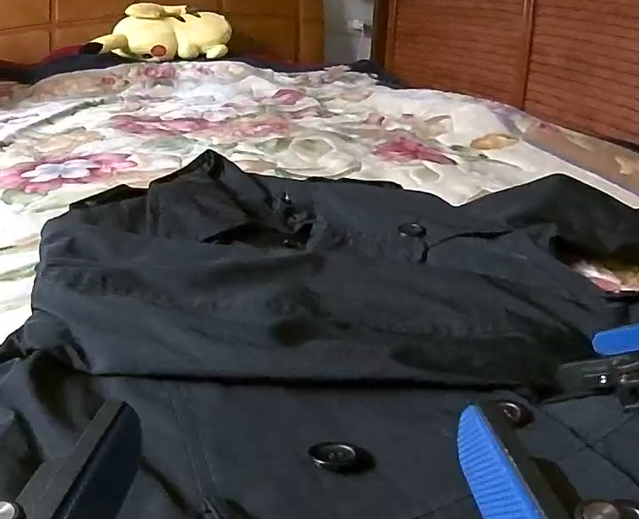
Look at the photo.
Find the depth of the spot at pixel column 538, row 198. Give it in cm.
47.2

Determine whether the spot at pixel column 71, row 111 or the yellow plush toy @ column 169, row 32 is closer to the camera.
spot at pixel column 71, row 111

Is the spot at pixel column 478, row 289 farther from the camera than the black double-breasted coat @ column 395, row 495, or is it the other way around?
spot at pixel column 478, row 289

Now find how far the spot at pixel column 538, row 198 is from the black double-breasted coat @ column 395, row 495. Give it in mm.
363

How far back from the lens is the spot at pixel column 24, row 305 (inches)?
13.2

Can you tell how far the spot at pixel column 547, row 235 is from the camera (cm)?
43.7

